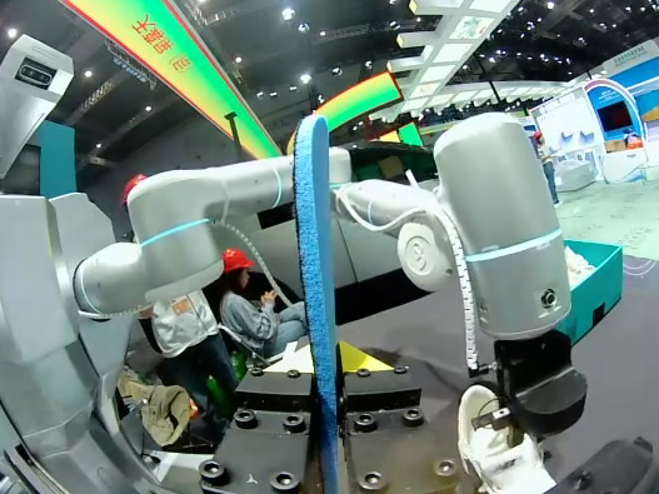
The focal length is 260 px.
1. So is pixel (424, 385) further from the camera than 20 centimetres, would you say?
yes
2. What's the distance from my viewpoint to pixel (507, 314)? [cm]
Pixel (507, 314) sits about 17.4 centimetres away.
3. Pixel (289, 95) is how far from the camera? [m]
About 5.256 metres.
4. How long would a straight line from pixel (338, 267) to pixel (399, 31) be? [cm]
Estimated: 487.2 centimetres.
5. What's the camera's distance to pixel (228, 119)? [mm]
It's about 4831 millimetres away.
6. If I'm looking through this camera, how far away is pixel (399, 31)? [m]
That's 3.900 metres.
